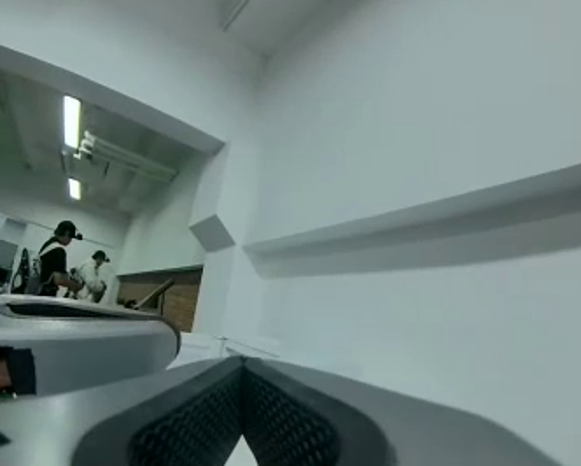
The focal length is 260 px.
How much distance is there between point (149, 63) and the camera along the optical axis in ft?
4.366

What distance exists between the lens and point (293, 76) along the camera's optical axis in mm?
1591

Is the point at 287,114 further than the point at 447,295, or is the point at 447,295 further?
the point at 287,114

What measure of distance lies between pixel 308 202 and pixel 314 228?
0.136m

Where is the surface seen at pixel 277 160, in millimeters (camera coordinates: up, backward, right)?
(401, -1435, -67)

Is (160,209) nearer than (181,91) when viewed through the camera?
No

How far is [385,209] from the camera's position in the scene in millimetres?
844

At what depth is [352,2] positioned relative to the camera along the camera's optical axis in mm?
1305

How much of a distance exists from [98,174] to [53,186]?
196.7cm

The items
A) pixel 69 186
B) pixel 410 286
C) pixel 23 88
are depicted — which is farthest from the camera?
pixel 69 186

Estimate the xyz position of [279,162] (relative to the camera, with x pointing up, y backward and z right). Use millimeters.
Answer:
(386, -1421, -57)

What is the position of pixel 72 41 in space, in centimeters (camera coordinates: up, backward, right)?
(112.1, -100.4, -120.3)

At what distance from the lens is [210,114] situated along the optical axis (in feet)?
5.195

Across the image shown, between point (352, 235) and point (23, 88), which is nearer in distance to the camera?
point (352, 235)

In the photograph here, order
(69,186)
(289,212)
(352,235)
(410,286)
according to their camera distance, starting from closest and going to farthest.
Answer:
(410,286)
(352,235)
(289,212)
(69,186)

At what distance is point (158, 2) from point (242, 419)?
239.2cm

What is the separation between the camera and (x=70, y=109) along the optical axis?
2.253 m

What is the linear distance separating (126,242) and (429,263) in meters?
5.677

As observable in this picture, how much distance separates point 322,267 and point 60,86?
1785mm

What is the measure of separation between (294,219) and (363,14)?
3.891ft

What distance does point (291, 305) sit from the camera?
4.135ft

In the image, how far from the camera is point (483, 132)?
0.659m

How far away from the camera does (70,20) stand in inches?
39.03
